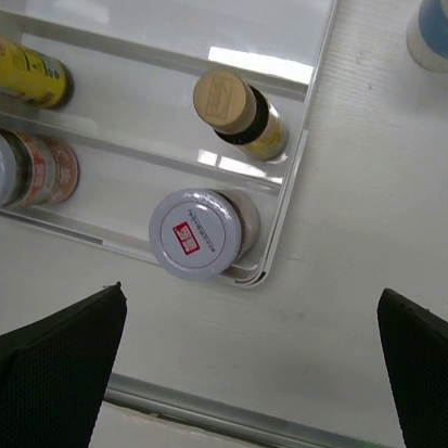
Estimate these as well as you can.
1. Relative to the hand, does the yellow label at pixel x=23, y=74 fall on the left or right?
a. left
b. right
a. left
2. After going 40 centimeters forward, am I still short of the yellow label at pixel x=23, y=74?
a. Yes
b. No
b. No
